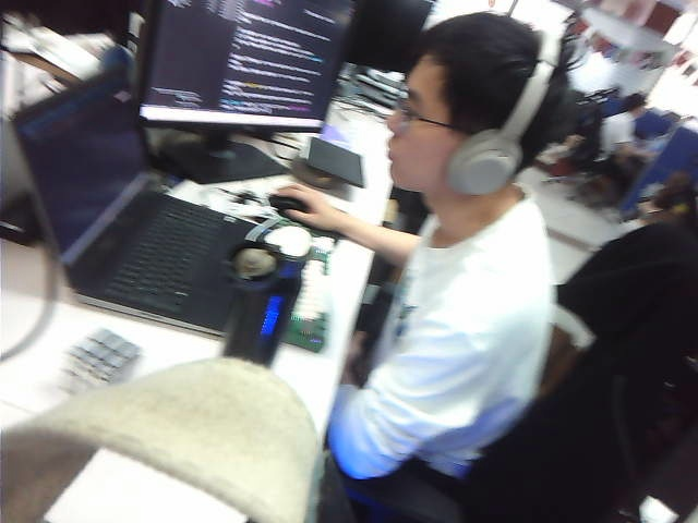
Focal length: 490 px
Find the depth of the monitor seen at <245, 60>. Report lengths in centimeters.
111.3cm or so.
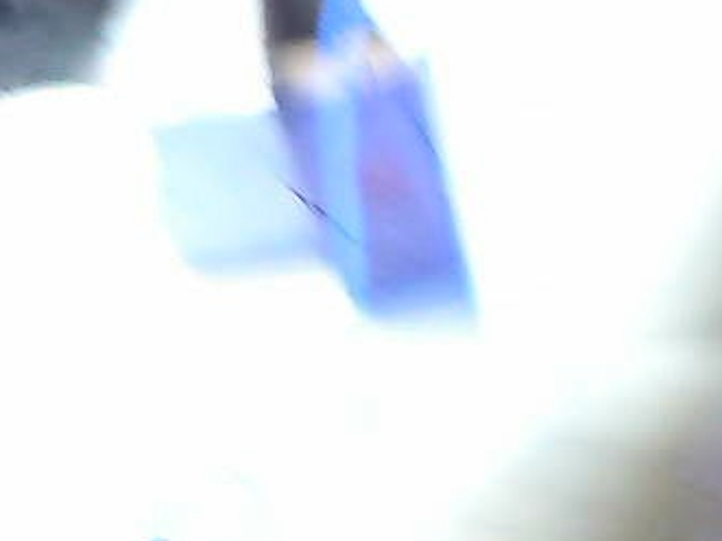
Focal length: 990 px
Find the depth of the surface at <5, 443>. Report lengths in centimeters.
32.6cm or so.
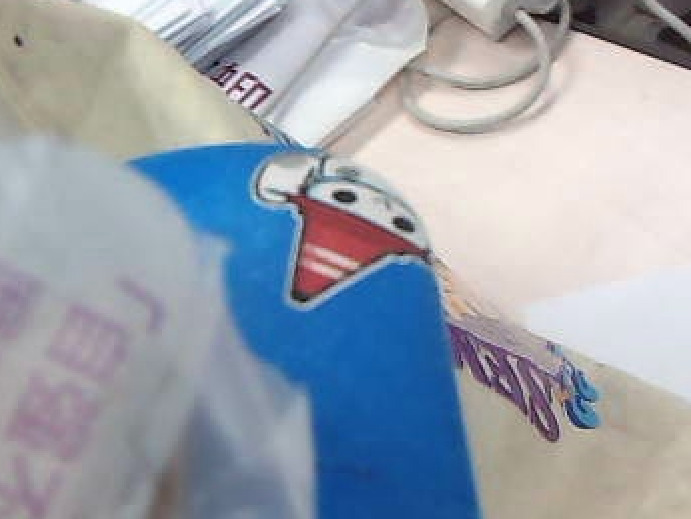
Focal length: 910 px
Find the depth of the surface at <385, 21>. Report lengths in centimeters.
69.0cm or so.
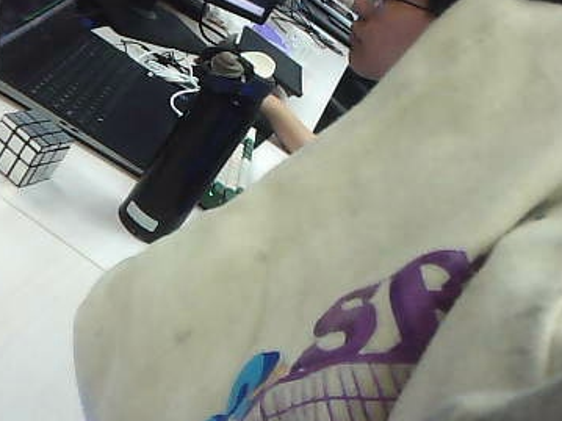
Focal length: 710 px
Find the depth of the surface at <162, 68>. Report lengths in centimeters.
132.7cm or so.
